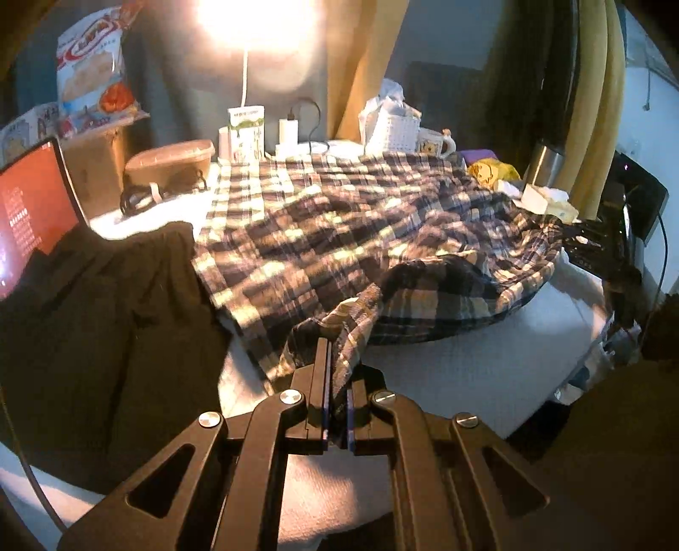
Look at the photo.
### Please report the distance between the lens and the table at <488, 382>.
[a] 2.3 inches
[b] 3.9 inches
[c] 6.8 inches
c

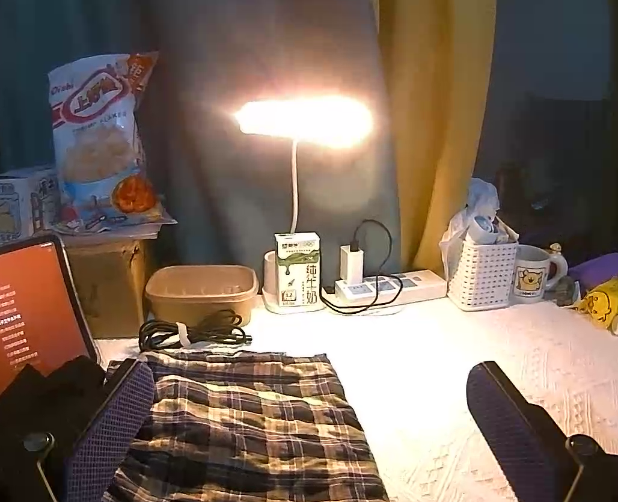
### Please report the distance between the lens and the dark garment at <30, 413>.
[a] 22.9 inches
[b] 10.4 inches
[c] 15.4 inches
b

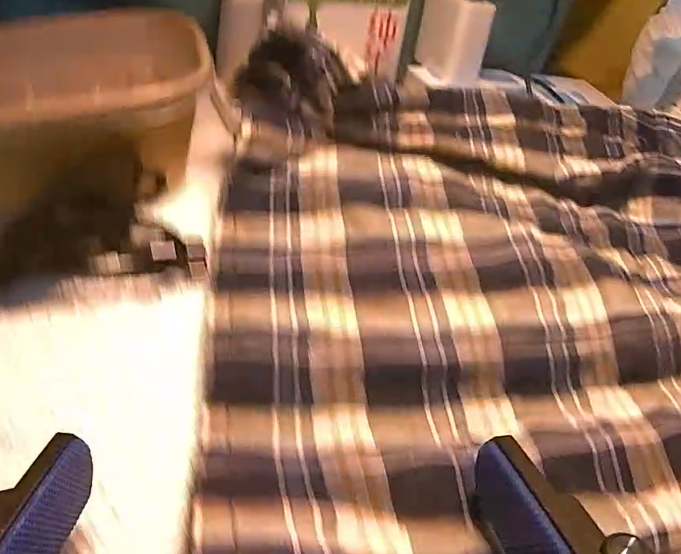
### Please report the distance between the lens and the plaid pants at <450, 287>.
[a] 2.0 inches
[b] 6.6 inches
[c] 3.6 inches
b

